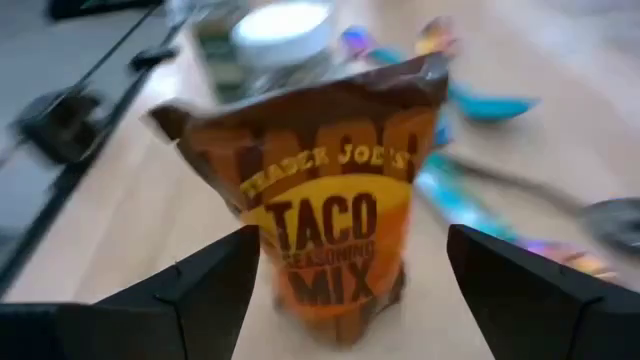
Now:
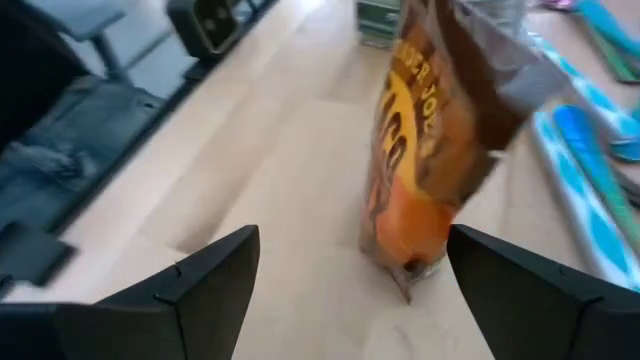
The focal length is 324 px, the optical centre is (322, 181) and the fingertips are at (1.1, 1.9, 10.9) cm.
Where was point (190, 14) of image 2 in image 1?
[42, 128]
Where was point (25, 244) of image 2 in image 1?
out of view
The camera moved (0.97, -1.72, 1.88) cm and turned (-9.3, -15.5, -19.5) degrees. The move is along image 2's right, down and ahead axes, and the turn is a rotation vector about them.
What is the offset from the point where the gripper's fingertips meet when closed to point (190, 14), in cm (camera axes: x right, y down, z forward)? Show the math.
Match in image 1: (42, 128)
Lens distortion: small
Without the rotation = (42, 128) rotated by (9.3, 15.5, 19.5) degrees = (193, 17)
Parallax in x = 193 - 190 = 3 px, too small to triangulate
Depth ≈ 23.9 cm
Right of the camera ≈ -9.8 cm
Down from the camera ≈ -12.5 cm
Offset = (right, down, depth) - fingertips = (-9.8, -12.5, 23.9) - (1.1, 1.9, 10.9) = (-10.9, -14.4, 13.0) cm
Would closing now pinch that exact spot? no
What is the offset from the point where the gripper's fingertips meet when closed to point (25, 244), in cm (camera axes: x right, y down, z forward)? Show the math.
Match in image 1: out of view, so can't triangulate
Depth ≈ 17.8 cm
Right of the camera ≈ -16.6 cm
Down from the camera ≈ 3.5 cm
Offset = (right, down, depth) - fingertips = (-16.6, 3.5, 17.8) - (1.1, 1.9, 10.9) = (-17.7, 1.6, 6.9) cm
Would closing now pinch that exact spot? no
